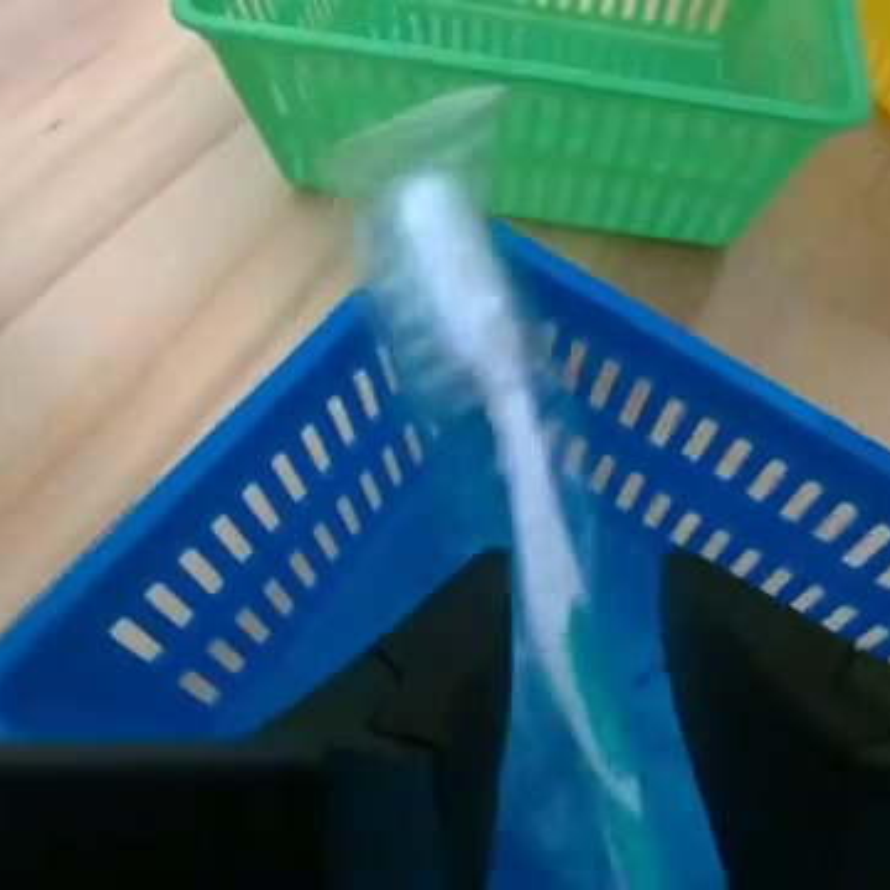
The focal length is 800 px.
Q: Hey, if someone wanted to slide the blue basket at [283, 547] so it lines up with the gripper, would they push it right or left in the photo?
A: right
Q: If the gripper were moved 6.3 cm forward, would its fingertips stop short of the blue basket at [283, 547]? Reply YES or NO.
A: NO
